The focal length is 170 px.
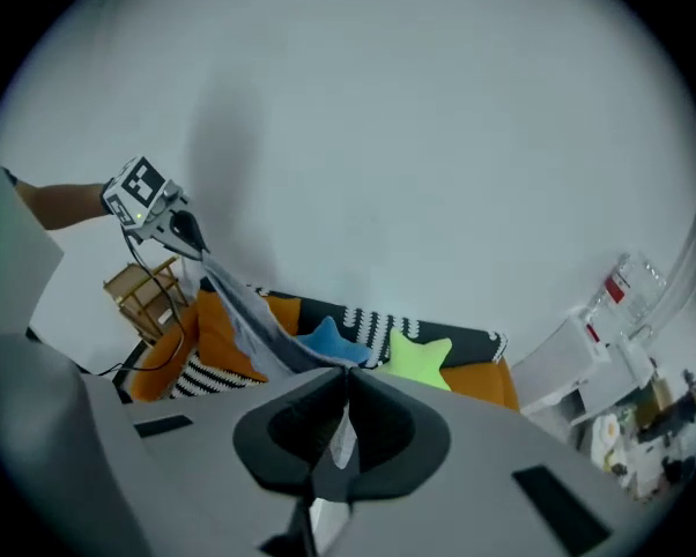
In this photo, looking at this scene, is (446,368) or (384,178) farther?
(446,368)

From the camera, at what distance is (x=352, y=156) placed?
1.373 feet

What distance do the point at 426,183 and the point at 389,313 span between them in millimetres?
518

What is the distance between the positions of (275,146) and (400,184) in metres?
0.377

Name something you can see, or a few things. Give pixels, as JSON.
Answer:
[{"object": "cloth", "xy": [251, 319]}]

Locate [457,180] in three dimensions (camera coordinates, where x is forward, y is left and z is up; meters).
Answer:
(0.405, -0.303, 0.270)

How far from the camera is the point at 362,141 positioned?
1.282 ft

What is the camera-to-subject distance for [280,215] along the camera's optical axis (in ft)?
1.811

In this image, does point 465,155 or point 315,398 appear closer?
point 315,398

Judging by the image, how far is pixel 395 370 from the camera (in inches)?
25.23

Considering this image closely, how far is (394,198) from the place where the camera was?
1.539 feet

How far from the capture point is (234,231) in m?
0.615

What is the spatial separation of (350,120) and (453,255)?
0.512m

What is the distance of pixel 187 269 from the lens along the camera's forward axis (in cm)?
82.2

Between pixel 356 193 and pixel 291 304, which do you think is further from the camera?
pixel 291 304

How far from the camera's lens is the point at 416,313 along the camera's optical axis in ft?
2.364

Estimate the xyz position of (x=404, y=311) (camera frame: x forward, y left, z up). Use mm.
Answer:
(722, -239, -140)

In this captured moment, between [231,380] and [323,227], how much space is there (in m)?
0.787
